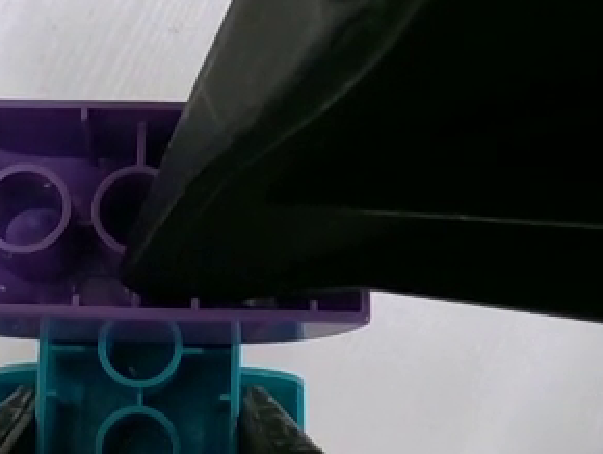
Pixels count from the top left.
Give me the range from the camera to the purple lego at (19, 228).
roughly 11.6 centimetres
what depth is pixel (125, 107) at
roughly 11.5 centimetres
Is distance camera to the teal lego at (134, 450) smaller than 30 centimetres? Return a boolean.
true
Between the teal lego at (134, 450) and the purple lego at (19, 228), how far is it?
roughly 3.9 centimetres
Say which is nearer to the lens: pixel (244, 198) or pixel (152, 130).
pixel (244, 198)
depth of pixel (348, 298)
roughly 11.3 centimetres
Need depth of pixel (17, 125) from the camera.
roughly 11.6 centimetres
